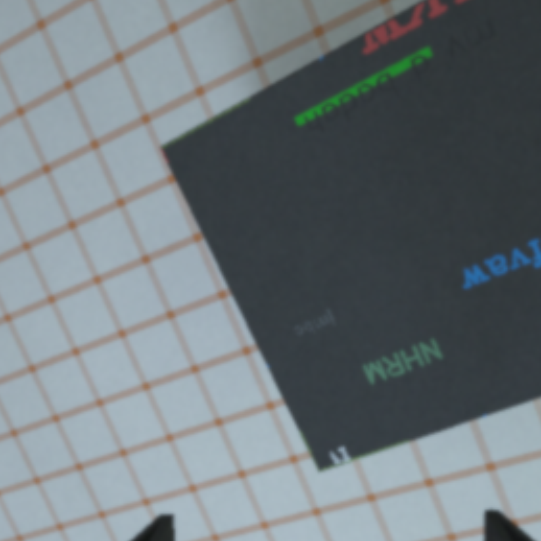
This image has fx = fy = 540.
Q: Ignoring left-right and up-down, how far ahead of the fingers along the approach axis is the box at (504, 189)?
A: 1.5 centimetres
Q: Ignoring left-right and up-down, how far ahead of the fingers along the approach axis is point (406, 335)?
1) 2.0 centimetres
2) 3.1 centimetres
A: 1
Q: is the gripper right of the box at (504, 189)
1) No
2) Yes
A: 1
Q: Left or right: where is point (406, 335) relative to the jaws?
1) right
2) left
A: 1
